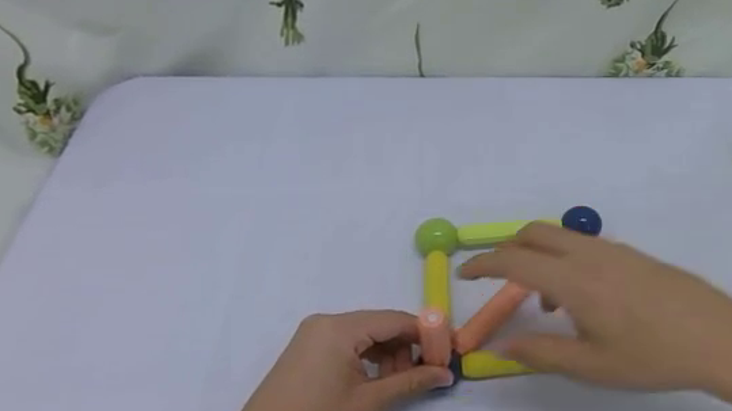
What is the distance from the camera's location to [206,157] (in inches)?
26.33

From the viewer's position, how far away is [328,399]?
41.2cm

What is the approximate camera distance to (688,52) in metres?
0.613

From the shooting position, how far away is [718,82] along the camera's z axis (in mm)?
595

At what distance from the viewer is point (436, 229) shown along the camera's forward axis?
539 mm
